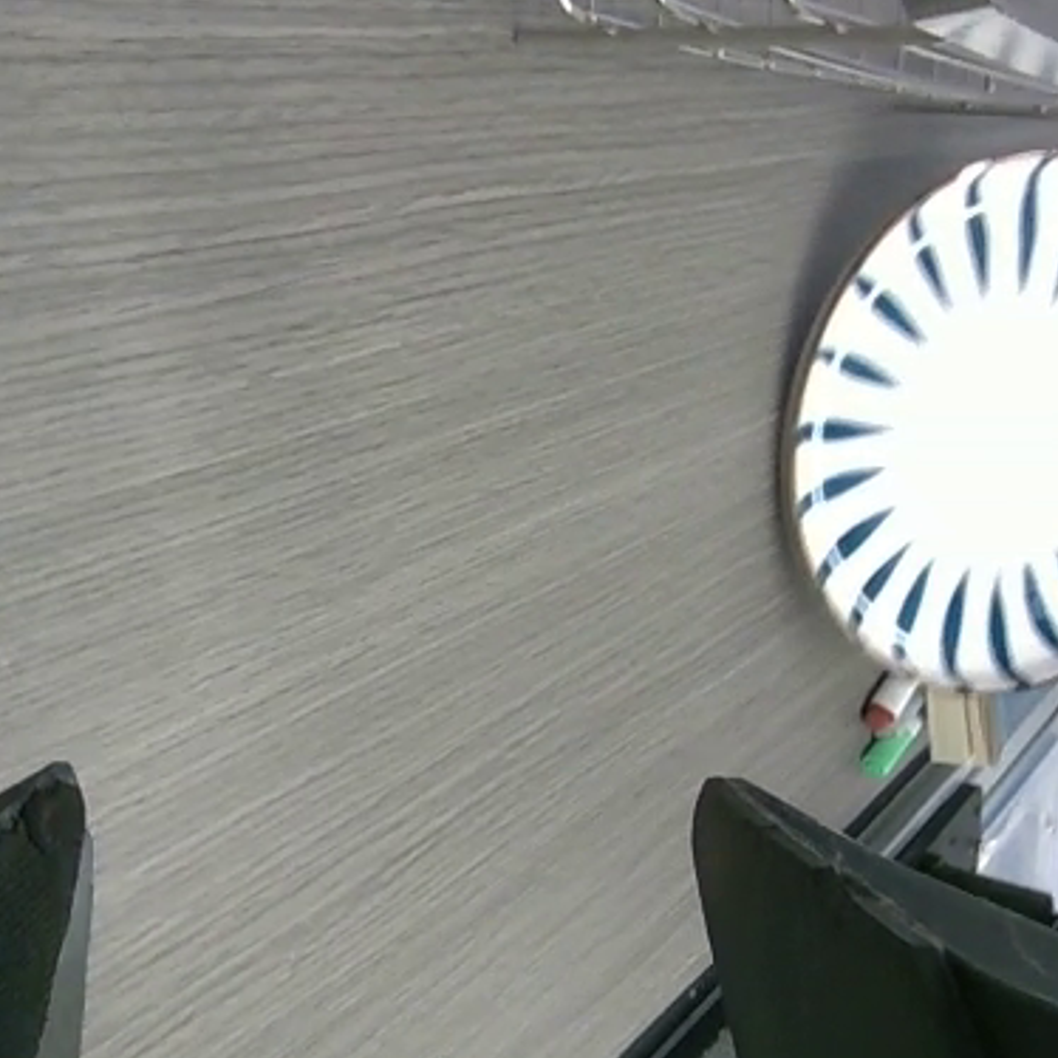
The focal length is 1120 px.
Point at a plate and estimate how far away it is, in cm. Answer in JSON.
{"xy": [1014, 434], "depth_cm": 43.6}
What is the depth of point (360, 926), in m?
0.276
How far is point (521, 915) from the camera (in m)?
0.327
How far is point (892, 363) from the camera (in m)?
0.409
